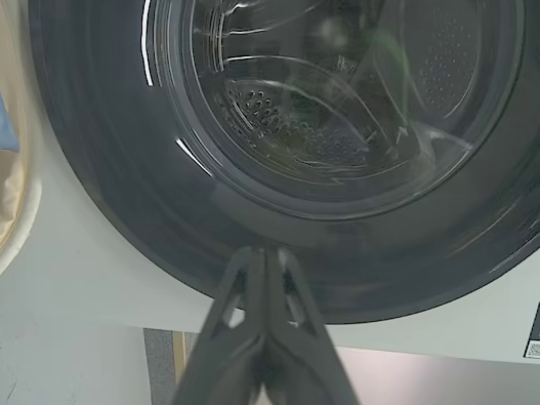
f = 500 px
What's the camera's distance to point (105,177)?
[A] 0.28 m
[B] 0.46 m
B
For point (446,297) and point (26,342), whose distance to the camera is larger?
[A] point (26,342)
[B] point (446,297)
A
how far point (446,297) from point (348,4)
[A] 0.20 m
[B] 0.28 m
B
